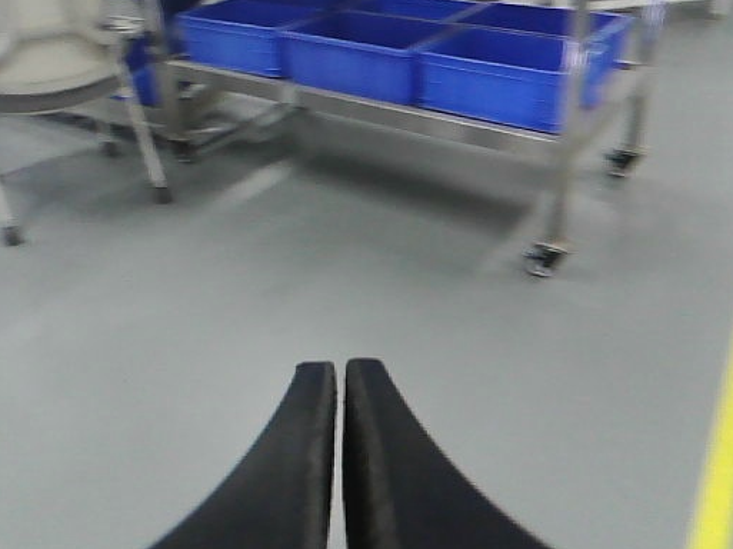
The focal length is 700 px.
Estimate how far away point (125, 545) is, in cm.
124.2
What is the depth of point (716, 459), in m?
1.376
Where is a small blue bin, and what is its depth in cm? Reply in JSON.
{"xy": [349, 52], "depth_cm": 204.7}
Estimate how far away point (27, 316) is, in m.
1.843
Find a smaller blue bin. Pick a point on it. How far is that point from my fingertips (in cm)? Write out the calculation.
Where the fingertips would meet: pixel (337, 412), depth ≈ 12.0 cm
Smaller blue bin: pixel (387, 5), depth ≈ 255.2 cm
Forward = object depth − fingertip depth = 255.2 − 12.0 = 243.2 cm
Right of the fingertips ≈ 18.3 cm
Down from the fingertips ≈ -86.7 cm
Distance = √(forward² + right² + down²) = √(243.2² + 18.3² + (-86.7)²) = 258.8 cm
